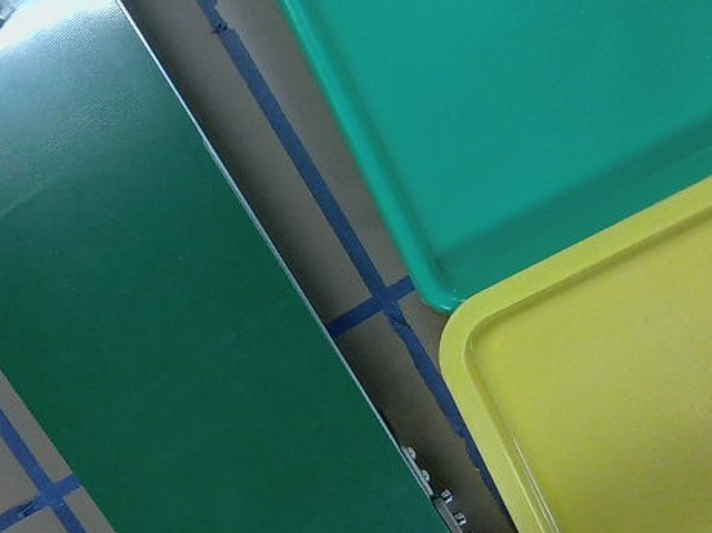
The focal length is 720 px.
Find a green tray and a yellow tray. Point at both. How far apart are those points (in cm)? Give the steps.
Green tray: at (45, 169), depth ~ 34.2 cm
Yellow tray: at (602, 369), depth ~ 42.5 cm
Gap in the image plane ~ 32.0 cm
Depth gap = 42.5 - 34.2 = 8.3 cm
Total distance = sqrt(gap in the image plane**2 + depth gap**2) = sqrt(32.0**2 + 8.3**2) = 33.1 cm
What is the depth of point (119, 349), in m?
0.357
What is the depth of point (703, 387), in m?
0.427
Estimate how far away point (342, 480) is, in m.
0.368
